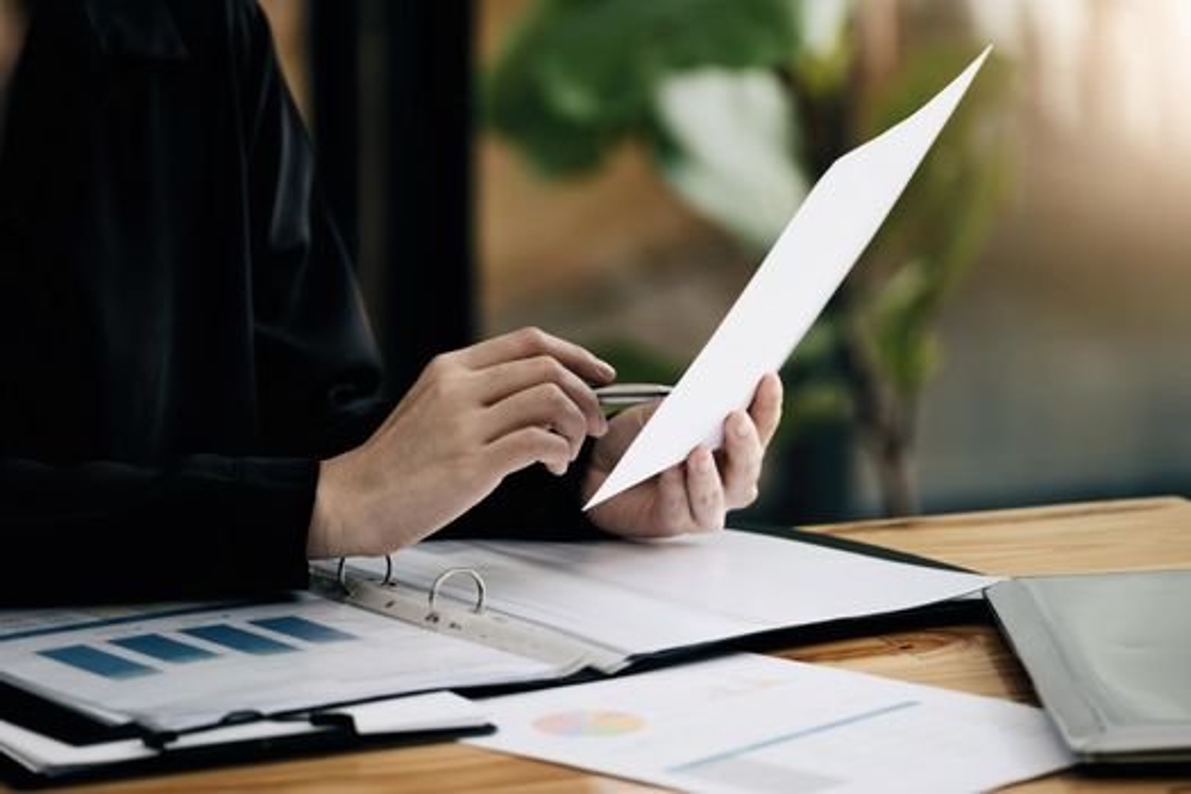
(1) For the log: distance between the pen near <629, 393> and the white paper sheet near <679, 584> in metres? Number only.
Solution: 0.10
(2) Give me the depth of the white paper sheet near <679, 584>. Answer in metres. Number only.
Solution: 1.30
(3) How far from pixel <924, 620> is pixel <26, 516> in metres? Number only.
Solution: 0.41
(4) Estimate the camera's range to the pen near <629, 393>. Answer in metres. Number only.
Solution: 1.34
(5) How far off is pixel <822, 246> from whoever took this picture in metres? Number only.
Solution: 1.29
(6) For the log: distance between pixel <822, 246> and pixel <593, 649> in metres? Number only.
Solution: 0.23
(7) Estimate the distance between the camera and pixel <924, 620>. Answer in metres. Number only.
Solution: 1.25
